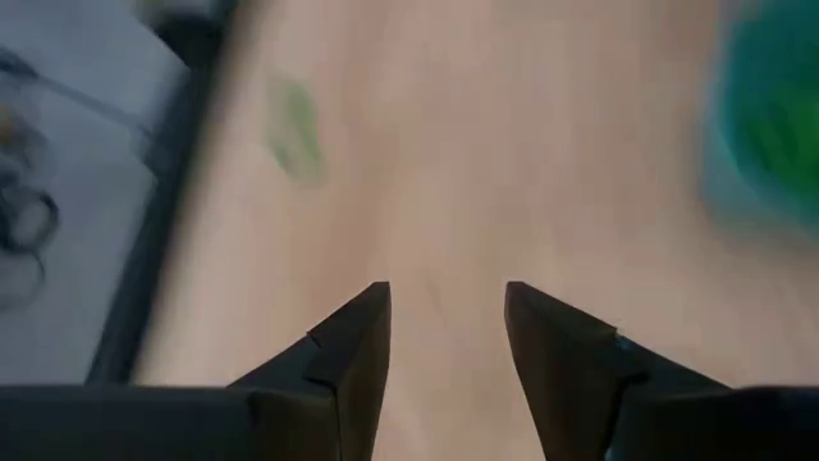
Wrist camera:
**Question:** How far into the scene is the teal basket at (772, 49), counting from the camera, in inches?
**Answer:** 7.7 in

**Question:** How far sideways must you move the gripper to be aligned with the teal basket, in inches?
**Answer:** right 6.3 in

